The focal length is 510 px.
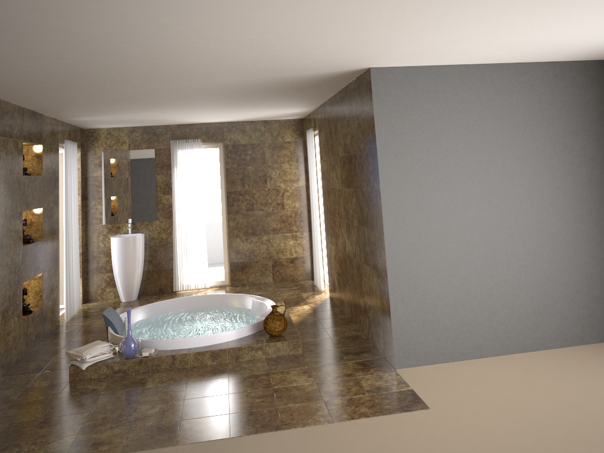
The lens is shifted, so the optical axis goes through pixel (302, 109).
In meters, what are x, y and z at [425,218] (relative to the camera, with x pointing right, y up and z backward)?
(1.05, -0.93, -4.34)

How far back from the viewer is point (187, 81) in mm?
4552

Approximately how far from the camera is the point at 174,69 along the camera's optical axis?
13.3 feet

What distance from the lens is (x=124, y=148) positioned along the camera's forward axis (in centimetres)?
771

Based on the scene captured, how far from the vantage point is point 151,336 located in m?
5.17

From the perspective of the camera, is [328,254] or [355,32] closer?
[355,32]

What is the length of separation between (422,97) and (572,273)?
203 centimetres

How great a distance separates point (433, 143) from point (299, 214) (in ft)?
13.0

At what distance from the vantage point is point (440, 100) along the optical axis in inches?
177

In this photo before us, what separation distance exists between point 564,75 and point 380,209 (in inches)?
84.3

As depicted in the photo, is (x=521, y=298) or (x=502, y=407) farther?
(x=521, y=298)

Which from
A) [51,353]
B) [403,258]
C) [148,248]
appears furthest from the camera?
[148,248]

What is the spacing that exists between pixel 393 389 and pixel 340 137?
263 cm

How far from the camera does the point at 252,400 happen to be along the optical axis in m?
3.72

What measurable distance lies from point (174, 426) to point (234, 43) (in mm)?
2587

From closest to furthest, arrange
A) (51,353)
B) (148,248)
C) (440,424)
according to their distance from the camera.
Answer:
(440,424) < (51,353) < (148,248)

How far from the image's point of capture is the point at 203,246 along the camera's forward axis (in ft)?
25.1

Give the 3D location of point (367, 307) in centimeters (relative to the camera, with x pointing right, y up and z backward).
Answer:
(62, -190, -489)

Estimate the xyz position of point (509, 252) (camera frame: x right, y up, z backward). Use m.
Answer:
(1.80, -1.24, -4.41)

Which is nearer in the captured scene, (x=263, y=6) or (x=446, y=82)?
(x=263, y=6)

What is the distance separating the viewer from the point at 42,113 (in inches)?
231

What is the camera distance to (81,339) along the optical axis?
551 cm

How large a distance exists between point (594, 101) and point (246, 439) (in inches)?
159
